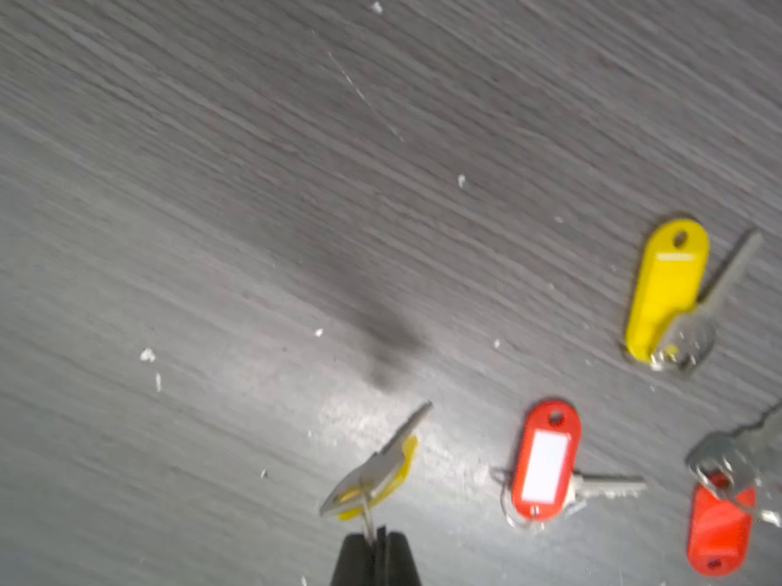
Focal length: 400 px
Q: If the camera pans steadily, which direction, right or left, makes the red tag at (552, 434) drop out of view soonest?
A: Left
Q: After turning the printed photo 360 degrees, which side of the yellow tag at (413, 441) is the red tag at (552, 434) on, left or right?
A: Right
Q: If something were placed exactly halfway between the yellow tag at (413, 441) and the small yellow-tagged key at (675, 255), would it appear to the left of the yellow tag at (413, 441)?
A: No
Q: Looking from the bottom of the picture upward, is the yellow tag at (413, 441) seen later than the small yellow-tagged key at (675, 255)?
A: No
